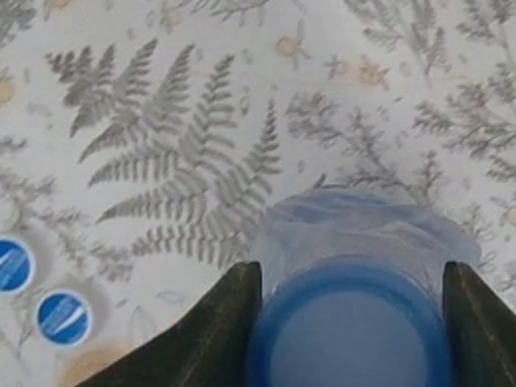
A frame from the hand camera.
Suppose a robot must pull the blue cap at (350, 370), not push it, so it lines up with the image centre. Which side of the blue cap at (350, 370) should the gripper hold, right or left?
A. right
B. left
B
If this photo were flipped top-to-bottom, on which side of centre would the blue cap at (350, 370) be: right or left?
A. right
B. left
A
